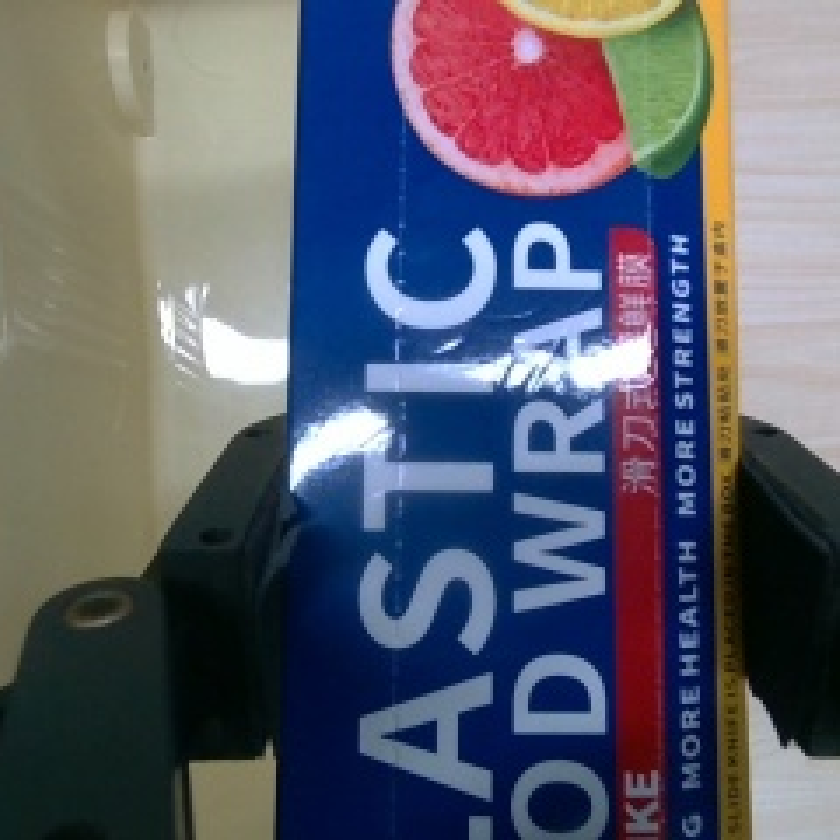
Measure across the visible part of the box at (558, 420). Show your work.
Actual size ≈ 5.1 cm
Edge pixels: (292, 420), (736, 420)
Size in the image = 736 − 292 = 444 px
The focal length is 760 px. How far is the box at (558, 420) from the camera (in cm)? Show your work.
Depth = focal length × actual size ÷ size in the image = 760 × 5.1 ÷ 444 = 8.7 cm
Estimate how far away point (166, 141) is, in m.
0.347
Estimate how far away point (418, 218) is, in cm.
8.8
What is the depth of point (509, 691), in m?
0.081
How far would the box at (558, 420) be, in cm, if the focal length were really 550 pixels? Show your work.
Depth = focal length × actual size ÷ size in the image = 550 × 5.1 ÷ 444 = 6.3 cm
